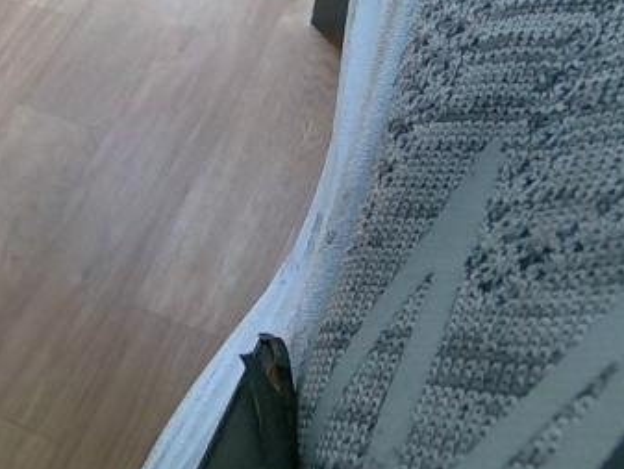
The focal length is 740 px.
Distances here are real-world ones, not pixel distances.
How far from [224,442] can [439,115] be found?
4.7 centimetres

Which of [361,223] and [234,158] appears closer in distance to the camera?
[361,223]

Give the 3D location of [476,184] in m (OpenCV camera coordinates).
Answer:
(0.018, -0.006, 0.084)

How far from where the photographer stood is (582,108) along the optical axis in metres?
0.080

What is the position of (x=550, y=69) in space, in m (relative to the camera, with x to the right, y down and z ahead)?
(0.027, -0.019, 0.086)

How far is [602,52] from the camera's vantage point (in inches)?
3.23

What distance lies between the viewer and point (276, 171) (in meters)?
0.664

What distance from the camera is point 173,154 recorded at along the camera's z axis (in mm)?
672

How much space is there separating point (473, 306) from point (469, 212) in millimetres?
12

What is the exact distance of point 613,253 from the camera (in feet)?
0.227

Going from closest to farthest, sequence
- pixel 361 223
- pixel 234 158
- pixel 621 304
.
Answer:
pixel 621 304 → pixel 361 223 → pixel 234 158

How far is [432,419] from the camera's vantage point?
73 millimetres

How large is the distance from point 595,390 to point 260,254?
567 mm

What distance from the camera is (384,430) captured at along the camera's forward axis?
7.6 cm

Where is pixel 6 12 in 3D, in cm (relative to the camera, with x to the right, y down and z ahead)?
(-32.7, -23.9, 75.1)

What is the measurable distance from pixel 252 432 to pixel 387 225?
1.18 inches

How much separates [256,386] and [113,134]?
0.631 m

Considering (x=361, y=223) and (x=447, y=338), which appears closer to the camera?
(x=447, y=338)

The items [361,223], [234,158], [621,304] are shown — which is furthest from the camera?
[234,158]

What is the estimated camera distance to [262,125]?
689 mm

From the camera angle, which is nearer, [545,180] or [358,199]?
[545,180]

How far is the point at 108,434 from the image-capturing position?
555 millimetres

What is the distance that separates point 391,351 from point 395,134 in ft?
0.105
